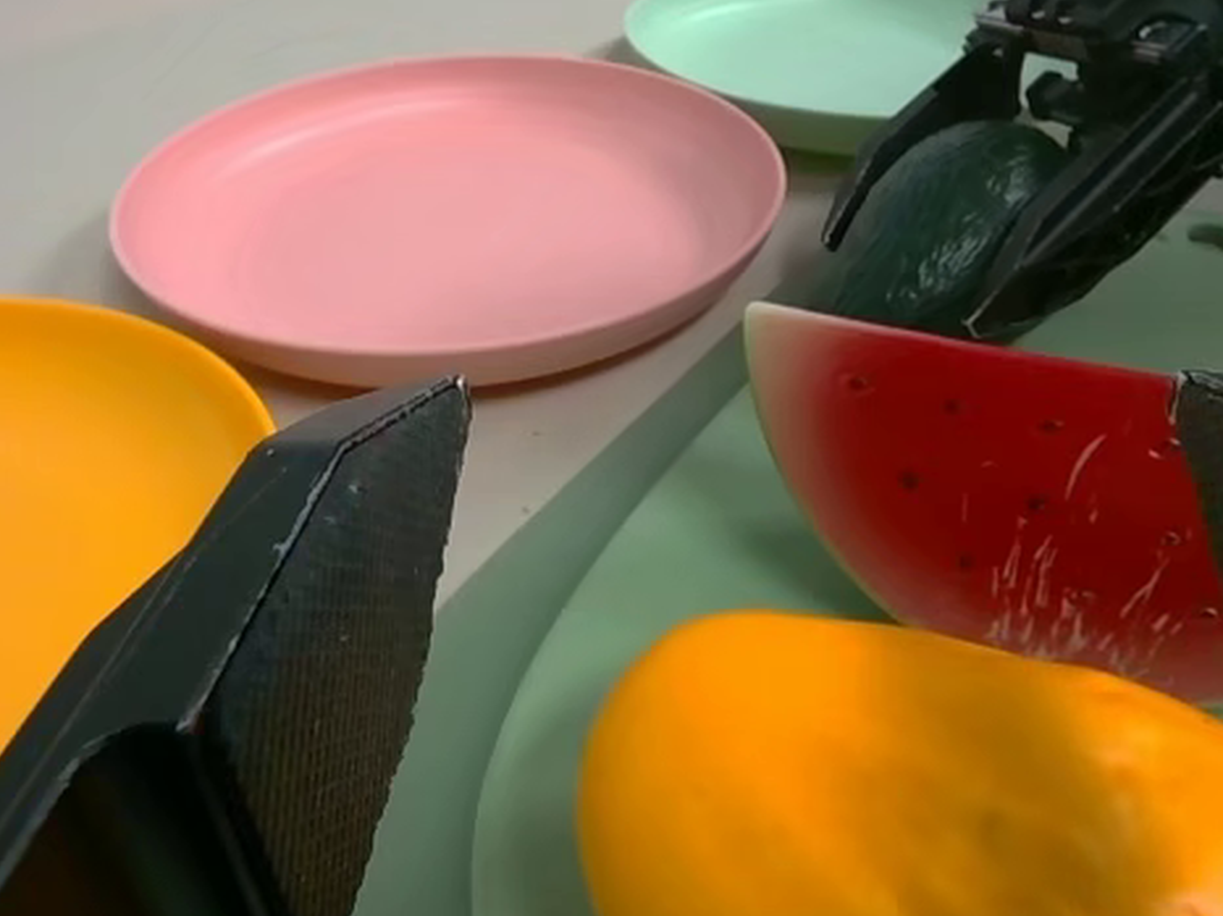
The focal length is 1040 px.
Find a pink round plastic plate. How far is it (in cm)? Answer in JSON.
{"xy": [494, 221], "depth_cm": 32.5}
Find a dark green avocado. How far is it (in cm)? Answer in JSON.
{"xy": [906, 269], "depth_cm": 23.7}
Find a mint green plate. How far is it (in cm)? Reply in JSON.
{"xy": [762, 40], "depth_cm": 47.5}
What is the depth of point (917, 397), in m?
0.172
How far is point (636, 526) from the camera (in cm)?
21.5
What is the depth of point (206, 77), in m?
0.422
